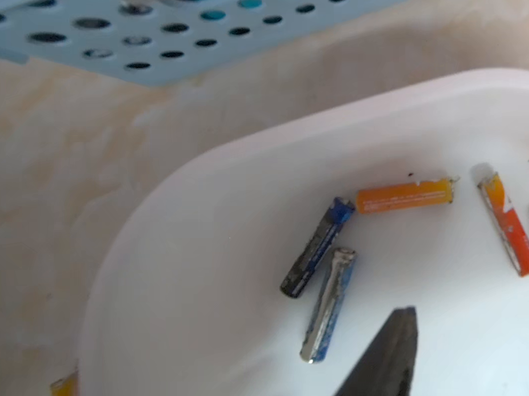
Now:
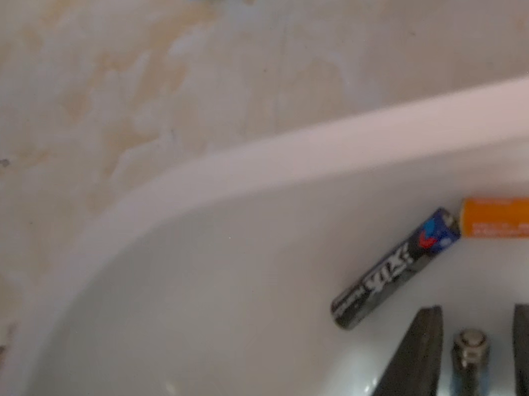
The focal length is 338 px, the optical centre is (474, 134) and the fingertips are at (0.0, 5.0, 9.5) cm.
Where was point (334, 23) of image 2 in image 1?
[260, 94]
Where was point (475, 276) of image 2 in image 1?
[368, 239]
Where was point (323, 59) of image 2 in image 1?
[253, 118]
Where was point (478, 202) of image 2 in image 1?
[366, 190]
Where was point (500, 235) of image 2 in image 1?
[380, 208]
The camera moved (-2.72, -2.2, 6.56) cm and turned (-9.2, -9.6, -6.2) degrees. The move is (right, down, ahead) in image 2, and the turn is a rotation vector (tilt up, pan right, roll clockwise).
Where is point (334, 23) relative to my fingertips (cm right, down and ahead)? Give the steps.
In image 1: (260, 94)
Lens distortion: small
Corrected for the turn = (260, 94) rotated by (9.2, 9.6, 6.2) degrees = (334, 24)
Parallax in y = 24 − 23 = 1 px, too small to triangulate
Estimated depth ≈ 10.8 cm
Right of the camera ≈ -4.5 cm
Down from the camera ≈ -3.3 cm
Offset = (right, down, depth) − fingertips = (-4.5, -3.3, 10.8) − (0.0, 5.0, 9.5) = (-4.5, -8.3, 1.3) cm
Between the fingers? no
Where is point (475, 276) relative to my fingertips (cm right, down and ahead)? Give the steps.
In image 1: (368, 239)
Lens distortion: small
Corrected for the turn = (368, 239) rotated by (9.2, 9.6, 6.2) degrees = (423, 171)
Parallax in y = 171 − 276 = -105 px
Pixels from centre = 171 − 134 = 37 px
Depth = (focal length × move down − pixels from centre × move ahead) / parallax = (338 × (-2.2) − 37 × 6.56) / (-105) = (-743.6 − 242.72) / (-105) = -986.32 / (-105) = 9.4 cm
Right of the camera ≈ 0.0 cm
Down from the camera ≈ 3.7 cm
Offset = (right, down, depth) − fingertips = (0.0, 3.7, 9.4) − (0.0, 5.0, 9.5) = (0.0, -1.3, -0.1) cm
Between the fingers? maybe
